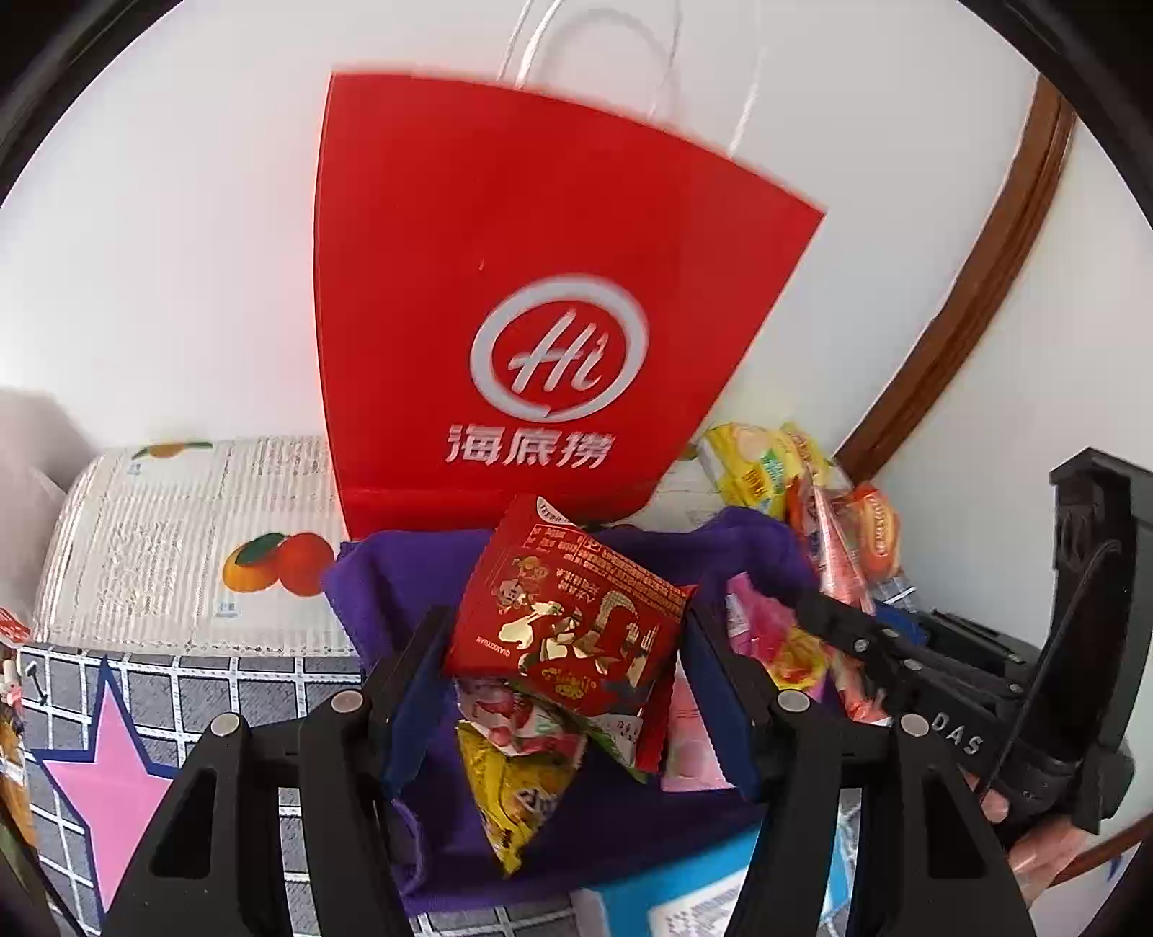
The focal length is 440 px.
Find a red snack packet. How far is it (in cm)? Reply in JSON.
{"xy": [562, 616], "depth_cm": 9.7}
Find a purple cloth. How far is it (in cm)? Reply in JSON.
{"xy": [614, 827], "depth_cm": 19.8}
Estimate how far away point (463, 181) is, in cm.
12.3
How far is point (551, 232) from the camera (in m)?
0.148
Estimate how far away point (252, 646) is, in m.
0.204
